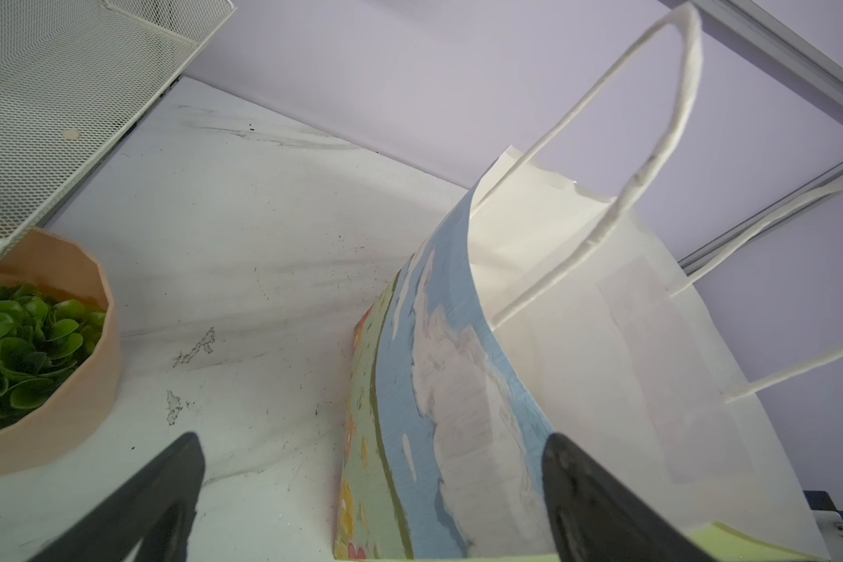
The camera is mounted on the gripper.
Centering the tool tip on the potted green plant seen at (6,369) calls for a sideways translation of 199 mm to the left.
The forward distance from the fingertips along the gripper's axis to the potted green plant seen at (6,369) is 74 mm.
